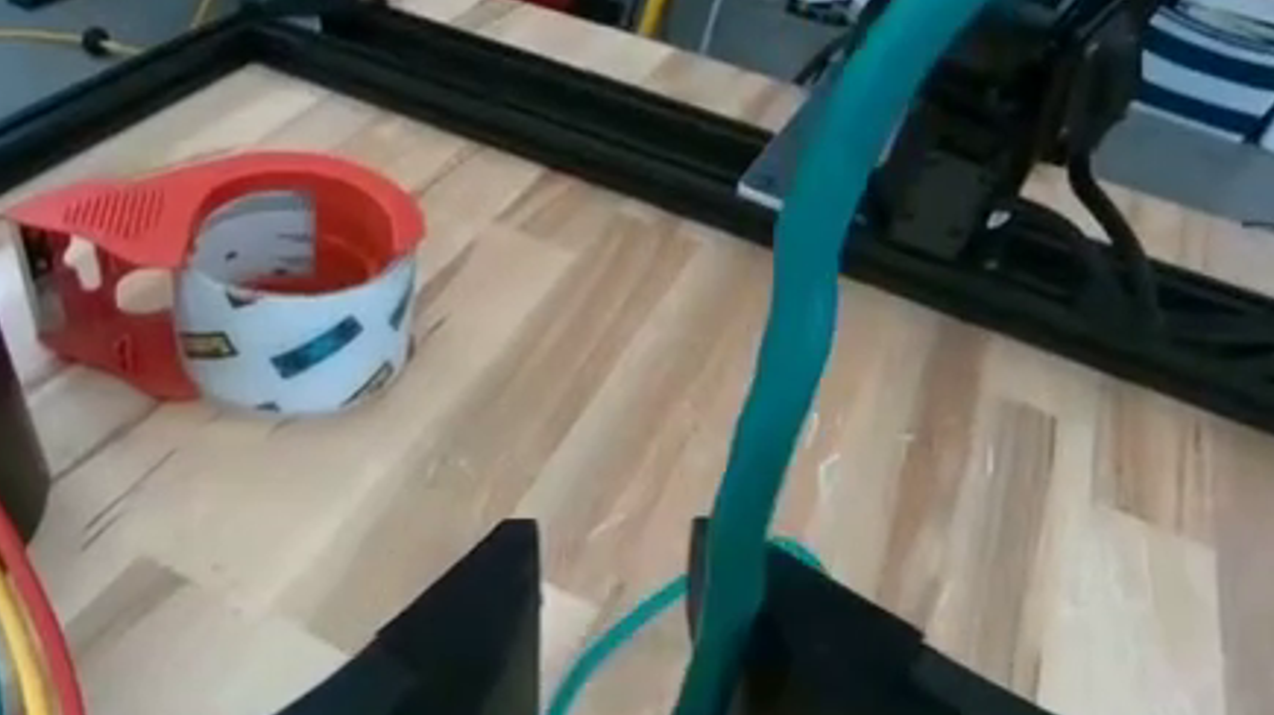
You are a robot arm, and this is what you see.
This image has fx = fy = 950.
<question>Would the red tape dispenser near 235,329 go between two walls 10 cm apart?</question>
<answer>Yes.</answer>
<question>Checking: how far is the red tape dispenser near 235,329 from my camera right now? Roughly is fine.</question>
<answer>30 cm.</answer>
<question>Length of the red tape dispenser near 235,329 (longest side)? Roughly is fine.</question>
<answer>13 cm.</answer>
